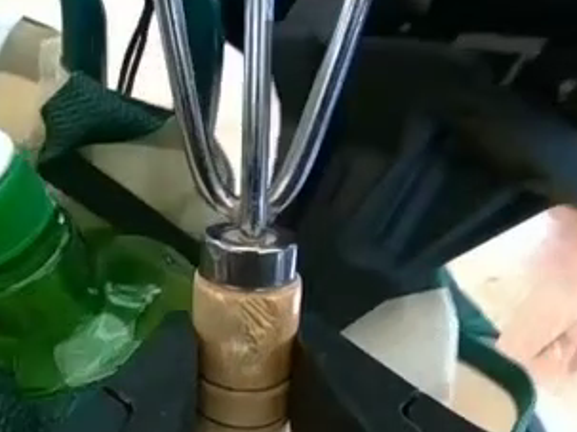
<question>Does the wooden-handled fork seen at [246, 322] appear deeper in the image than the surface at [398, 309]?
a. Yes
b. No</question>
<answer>b. No</answer>
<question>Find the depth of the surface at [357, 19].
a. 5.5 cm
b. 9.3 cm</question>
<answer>b. 9.3 cm</answer>
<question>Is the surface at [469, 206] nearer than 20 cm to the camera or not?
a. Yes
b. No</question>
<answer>a. Yes</answer>
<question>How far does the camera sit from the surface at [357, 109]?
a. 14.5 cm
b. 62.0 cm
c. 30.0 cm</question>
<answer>a. 14.5 cm</answer>
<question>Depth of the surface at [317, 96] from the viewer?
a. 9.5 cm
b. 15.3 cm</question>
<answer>a. 9.5 cm</answer>
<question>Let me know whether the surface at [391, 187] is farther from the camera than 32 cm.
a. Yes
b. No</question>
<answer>b. No</answer>
